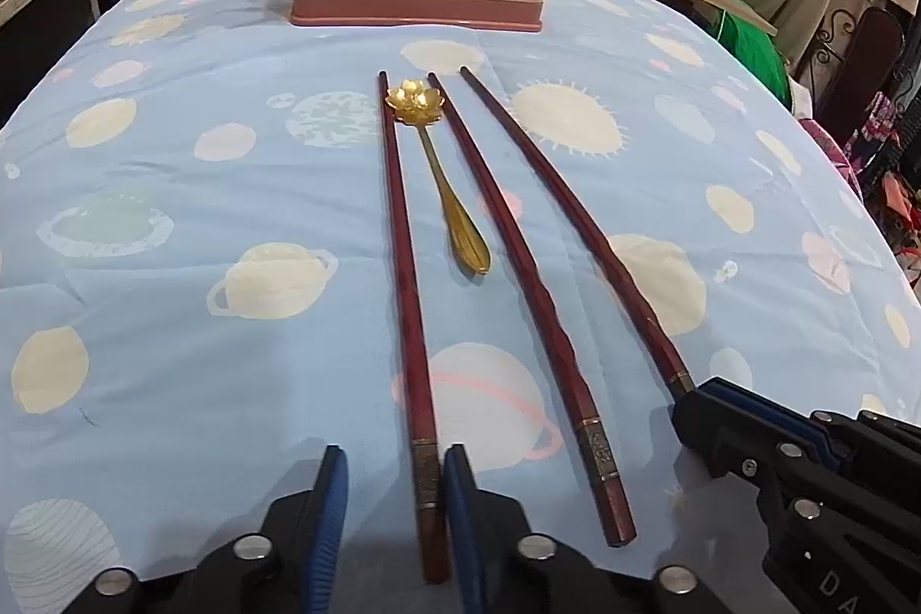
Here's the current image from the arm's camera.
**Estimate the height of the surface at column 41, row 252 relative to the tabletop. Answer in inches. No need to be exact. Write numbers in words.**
Zero inches.

